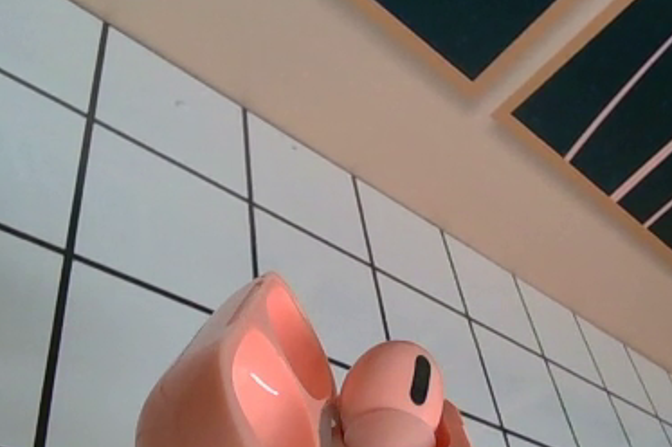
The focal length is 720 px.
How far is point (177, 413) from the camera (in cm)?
6.7
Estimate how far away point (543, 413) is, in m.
0.55
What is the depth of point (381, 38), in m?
0.47
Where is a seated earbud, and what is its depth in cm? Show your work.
Position in the image: (391, 397)
Edge pixels: (339, 400), (442, 400)
Apparent span = 442 - 339 = 103 px
Physical span: about 1.4 cm
Distance from the camera = focal length * physical span / apparent span = 720 * 1.4 / 103 = 9.8 cm
